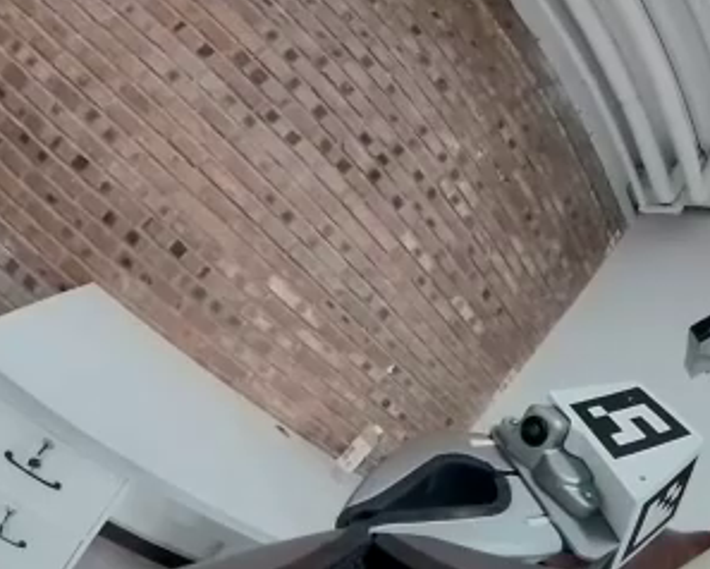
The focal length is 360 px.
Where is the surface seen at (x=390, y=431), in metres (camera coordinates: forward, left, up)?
(1.311, -0.139, -0.568)

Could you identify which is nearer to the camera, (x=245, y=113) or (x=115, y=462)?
(x=115, y=462)

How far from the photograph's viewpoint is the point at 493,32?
1.257 meters

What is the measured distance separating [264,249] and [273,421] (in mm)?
558

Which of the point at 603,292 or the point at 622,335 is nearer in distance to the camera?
the point at 622,335

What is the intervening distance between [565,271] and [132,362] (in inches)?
65.59

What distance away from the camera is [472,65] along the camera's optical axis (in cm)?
124.1

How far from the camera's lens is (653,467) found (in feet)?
0.409

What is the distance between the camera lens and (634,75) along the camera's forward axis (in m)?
1.157

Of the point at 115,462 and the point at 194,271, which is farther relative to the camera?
the point at 194,271

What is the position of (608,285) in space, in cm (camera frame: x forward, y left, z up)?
(147.1, -116.4, 3.5)

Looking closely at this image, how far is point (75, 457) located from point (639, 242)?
2.183 metres

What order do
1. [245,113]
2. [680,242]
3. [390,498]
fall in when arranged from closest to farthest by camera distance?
1. [390,498]
2. [245,113]
3. [680,242]

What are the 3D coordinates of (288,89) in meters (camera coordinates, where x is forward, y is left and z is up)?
(1.054, 0.199, 0.591)

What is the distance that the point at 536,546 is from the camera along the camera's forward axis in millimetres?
126

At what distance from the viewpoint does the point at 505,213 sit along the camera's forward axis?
1.358m

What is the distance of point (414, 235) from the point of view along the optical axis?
1241mm

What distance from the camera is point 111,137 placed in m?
0.907

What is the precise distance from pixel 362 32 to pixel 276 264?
31.71 inches

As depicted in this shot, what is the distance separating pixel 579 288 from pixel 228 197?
5.043 feet

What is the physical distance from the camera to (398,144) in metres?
1.185

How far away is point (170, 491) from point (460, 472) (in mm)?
532

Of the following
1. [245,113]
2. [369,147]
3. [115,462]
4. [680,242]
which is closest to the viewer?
[115,462]
